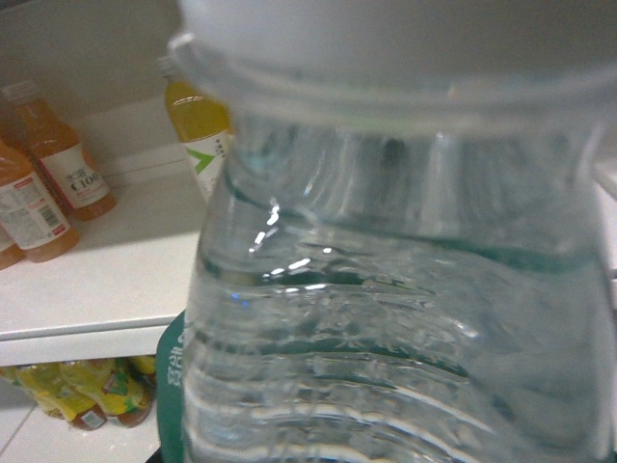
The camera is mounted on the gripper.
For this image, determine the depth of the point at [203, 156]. 42.3cm.
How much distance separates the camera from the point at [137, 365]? 62.2cm.
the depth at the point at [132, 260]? 44.4cm.
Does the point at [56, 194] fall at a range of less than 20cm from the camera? No.
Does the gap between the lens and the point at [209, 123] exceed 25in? No.
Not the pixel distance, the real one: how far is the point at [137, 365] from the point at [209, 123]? 43.3cm.
